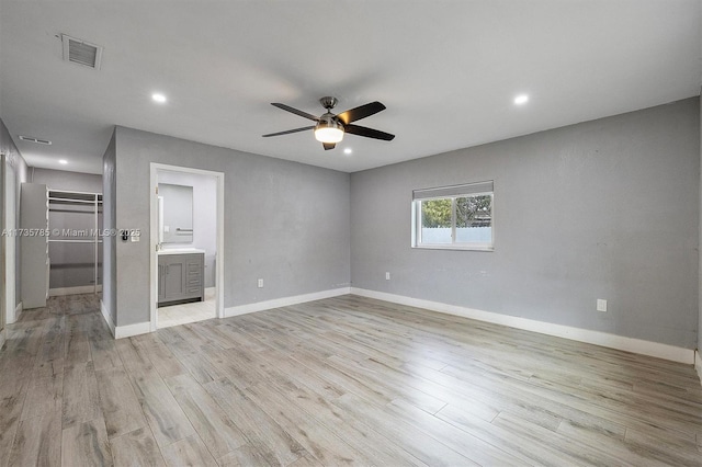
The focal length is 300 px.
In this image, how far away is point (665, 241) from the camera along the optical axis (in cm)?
299

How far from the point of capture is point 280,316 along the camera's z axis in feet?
14.9

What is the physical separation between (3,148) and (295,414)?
173 inches

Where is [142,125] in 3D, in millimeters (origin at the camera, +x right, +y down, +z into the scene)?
(-2439, -1261, 3547)

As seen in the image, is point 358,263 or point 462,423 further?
point 358,263

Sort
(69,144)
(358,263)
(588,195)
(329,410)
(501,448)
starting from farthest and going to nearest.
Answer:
(358,263), (69,144), (588,195), (329,410), (501,448)

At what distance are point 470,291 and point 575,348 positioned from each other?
1.39 meters

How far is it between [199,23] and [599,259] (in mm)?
4232

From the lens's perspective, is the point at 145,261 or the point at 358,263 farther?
the point at 358,263

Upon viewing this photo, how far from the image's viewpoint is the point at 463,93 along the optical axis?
2750 millimetres

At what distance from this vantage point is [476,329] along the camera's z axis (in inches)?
152

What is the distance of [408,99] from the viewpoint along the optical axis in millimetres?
2857

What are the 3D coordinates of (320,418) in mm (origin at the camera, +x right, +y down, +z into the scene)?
(-202, 1237, 2033)

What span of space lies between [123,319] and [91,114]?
231 cm

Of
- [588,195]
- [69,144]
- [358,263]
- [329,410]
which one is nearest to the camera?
[329,410]

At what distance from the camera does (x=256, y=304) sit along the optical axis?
4.79 meters

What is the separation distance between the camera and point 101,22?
5.98 ft

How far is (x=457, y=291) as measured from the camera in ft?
14.9

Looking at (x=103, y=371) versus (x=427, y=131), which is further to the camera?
(x=427, y=131)

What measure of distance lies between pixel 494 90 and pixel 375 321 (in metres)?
3.07

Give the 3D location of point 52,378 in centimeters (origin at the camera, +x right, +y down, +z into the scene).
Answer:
(-254, 123, 258)

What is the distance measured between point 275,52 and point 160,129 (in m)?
2.39

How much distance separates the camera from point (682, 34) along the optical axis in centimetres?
193
